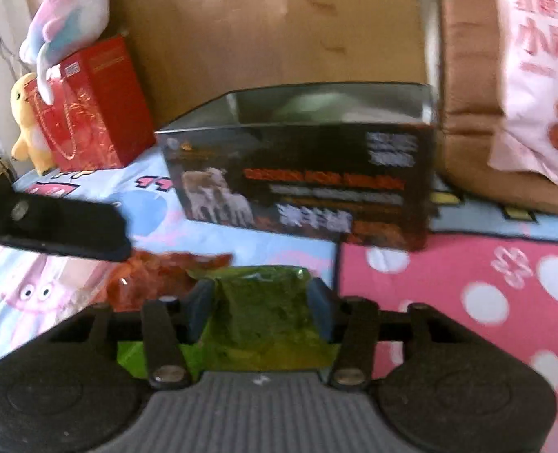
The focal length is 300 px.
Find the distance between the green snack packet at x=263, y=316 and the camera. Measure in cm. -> around 13.2 centimeters
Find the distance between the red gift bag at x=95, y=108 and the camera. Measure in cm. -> around 34.2 centimeters
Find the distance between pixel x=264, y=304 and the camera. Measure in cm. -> around 13.4 centimeters
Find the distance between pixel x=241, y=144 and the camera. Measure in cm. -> around 18.7 centimeters
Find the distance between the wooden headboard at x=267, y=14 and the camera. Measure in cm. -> around 31.3 centimeters
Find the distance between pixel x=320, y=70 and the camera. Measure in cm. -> around 34.8 centimeters
